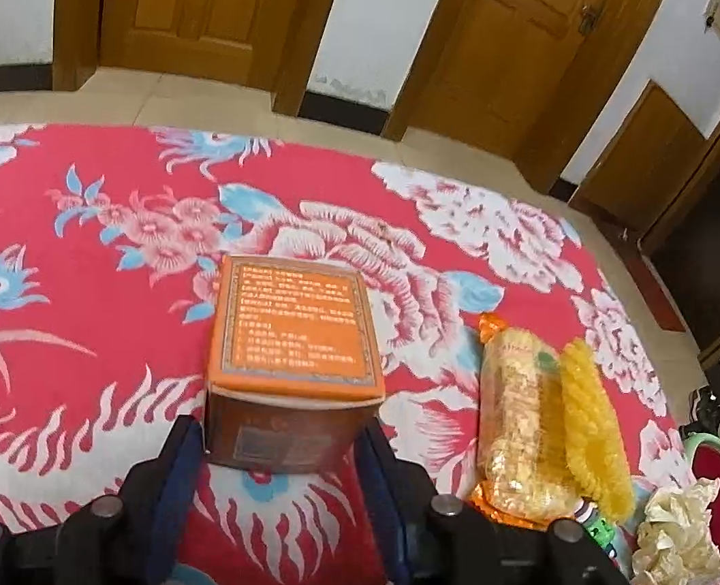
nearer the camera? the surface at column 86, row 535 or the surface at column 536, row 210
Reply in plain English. Depth-wise, of the surface at column 86, row 535 and the surface at column 536, row 210, the nearer is the surface at column 86, row 535.
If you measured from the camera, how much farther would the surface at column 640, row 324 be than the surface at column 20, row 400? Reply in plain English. In this image, the surface at column 640, row 324 is behind the surface at column 20, row 400 by roughly 59.4 in.
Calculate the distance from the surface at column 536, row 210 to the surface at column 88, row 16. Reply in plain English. The surface at column 88, row 16 lies at a distance from the surface at column 536, row 210 of about 67.9 in.
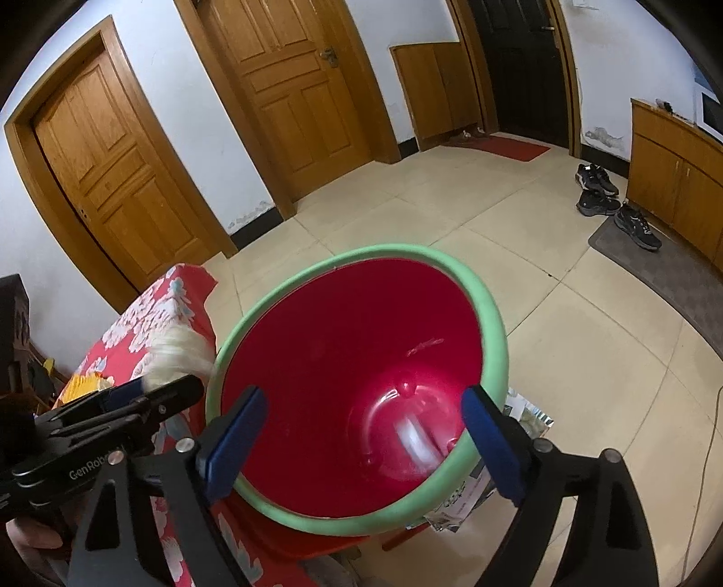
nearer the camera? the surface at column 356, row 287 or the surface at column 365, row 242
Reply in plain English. Depth-wise, of the surface at column 356, row 287 and the surface at column 365, row 242, the nearer is the surface at column 356, row 287.
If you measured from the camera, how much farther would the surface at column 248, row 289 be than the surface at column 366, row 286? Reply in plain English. In this image, the surface at column 248, row 289 is behind the surface at column 366, row 286 by roughly 40.2 in.
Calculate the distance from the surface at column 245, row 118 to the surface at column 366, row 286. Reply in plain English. The surface at column 366, row 286 lies at a distance from the surface at column 245, row 118 of about 61.9 in.
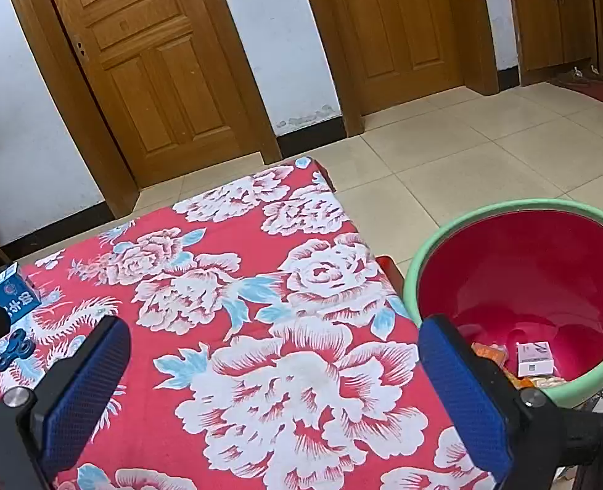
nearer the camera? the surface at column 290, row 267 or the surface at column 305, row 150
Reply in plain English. Depth-wise, of the surface at column 290, row 267 and the surface at column 305, row 150, the nearer is the surface at column 290, row 267.
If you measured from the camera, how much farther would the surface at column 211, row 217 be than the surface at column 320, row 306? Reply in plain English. In this image, the surface at column 211, row 217 is behind the surface at column 320, row 306 by roughly 7.0 in.
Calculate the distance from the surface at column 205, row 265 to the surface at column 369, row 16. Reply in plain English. The surface at column 369, row 16 lies at a distance from the surface at column 205, row 265 of about 74.0 in.
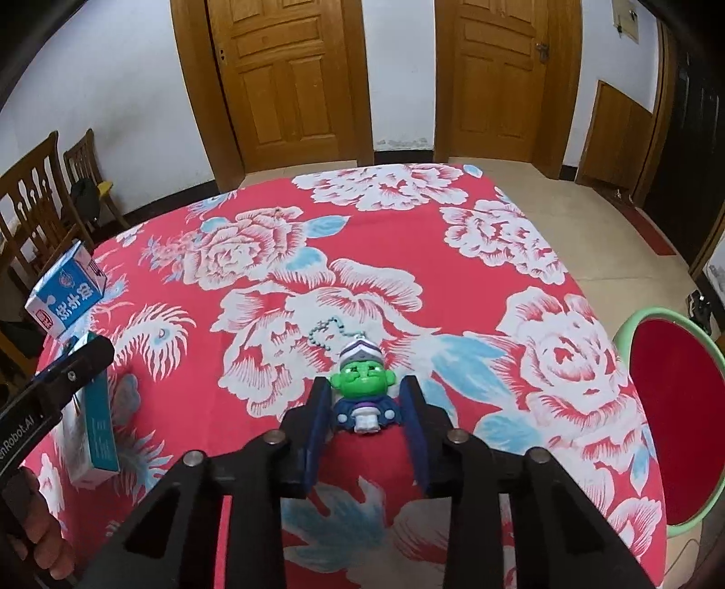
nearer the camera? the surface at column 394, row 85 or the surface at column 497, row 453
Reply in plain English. Depth-wise, of the surface at column 394, row 85 and the surface at column 497, row 453, the nearer is the surface at column 497, row 453.
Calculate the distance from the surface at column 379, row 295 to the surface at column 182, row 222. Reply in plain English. The surface at column 182, row 222 lies at a distance from the surface at column 379, row 295 of about 10.3 in.
